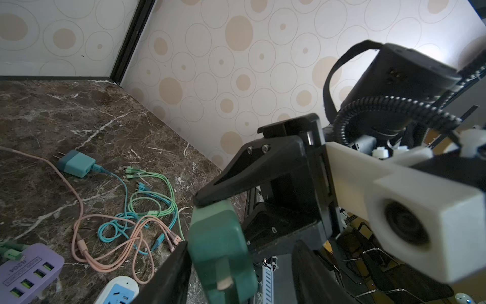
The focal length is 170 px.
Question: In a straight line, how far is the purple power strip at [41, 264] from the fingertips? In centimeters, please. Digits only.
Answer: 30.9

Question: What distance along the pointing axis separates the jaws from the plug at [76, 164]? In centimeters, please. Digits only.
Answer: 24.2

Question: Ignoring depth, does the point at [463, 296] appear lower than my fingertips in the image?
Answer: yes

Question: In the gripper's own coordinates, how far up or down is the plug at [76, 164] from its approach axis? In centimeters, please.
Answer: down: 8.8

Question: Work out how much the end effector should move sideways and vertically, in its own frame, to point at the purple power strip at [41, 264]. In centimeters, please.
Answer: left: 26.4 / down: 13.9

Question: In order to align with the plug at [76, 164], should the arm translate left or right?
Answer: left

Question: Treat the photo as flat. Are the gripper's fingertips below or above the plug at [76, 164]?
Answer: below

